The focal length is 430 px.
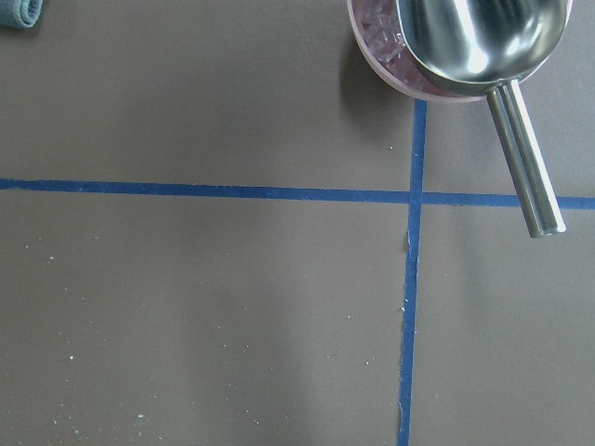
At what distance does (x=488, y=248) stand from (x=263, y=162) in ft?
0.67

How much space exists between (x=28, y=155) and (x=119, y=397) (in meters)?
0.23

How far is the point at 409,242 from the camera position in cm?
36.6

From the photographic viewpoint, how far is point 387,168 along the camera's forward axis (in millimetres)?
364

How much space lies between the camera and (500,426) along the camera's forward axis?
0.37 metres

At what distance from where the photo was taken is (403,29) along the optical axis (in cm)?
26.8

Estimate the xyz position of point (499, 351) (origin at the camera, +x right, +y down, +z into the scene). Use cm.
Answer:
(17.2, 11.1, 36.7)

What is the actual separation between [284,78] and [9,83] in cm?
24.1

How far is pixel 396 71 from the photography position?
0.31 m

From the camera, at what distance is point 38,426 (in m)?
0.39

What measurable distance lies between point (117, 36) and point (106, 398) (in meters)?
0.32

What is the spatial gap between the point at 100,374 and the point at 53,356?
4.6 centimetres

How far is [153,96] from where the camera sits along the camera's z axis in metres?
0.37

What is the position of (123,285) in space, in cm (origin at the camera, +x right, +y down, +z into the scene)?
(-15.4, 5.6, 37.8)

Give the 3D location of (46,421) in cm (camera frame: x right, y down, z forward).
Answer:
(-22.8, 18.1, 38.7)

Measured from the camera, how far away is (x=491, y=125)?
0.36 metres

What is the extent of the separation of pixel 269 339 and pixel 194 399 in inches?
3.37

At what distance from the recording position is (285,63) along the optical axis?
364 millimetres
